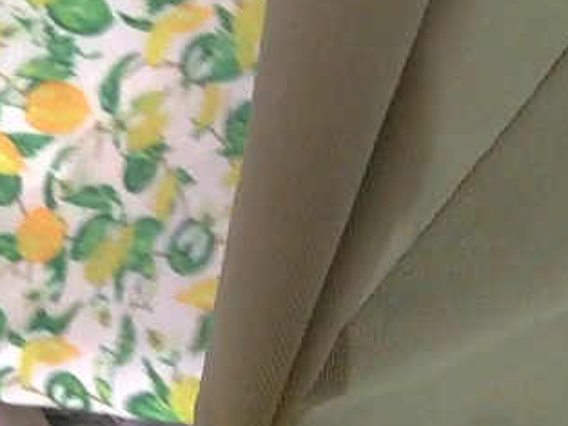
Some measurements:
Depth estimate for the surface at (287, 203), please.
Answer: 3.0 inches
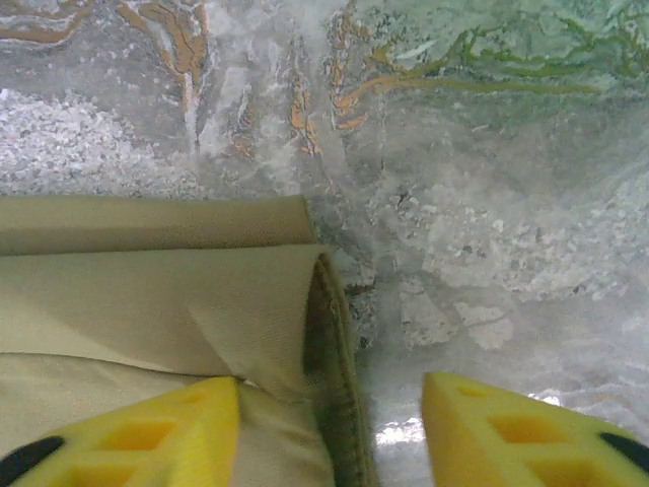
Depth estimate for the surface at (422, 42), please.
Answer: 4.0 inches
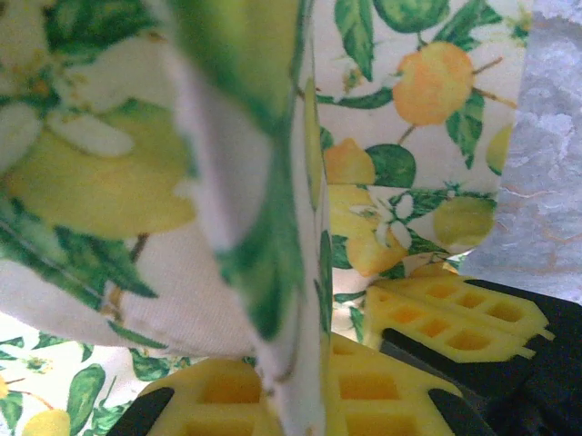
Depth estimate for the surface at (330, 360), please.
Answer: 2.9 inches
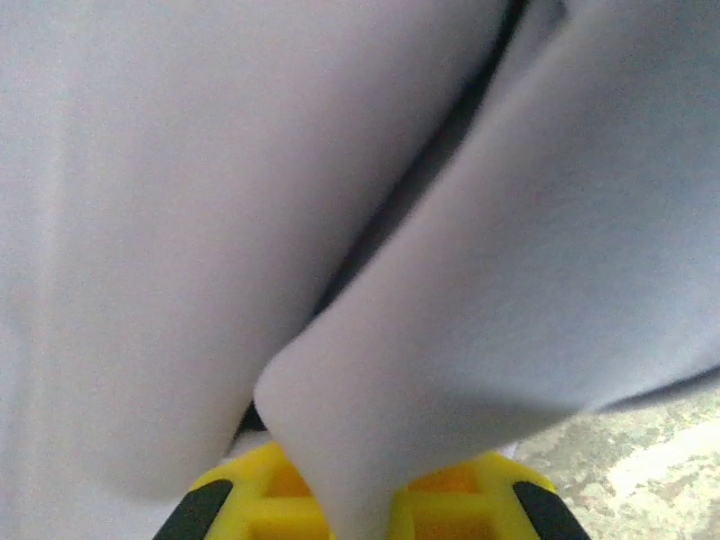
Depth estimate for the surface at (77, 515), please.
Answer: 6.0 inches
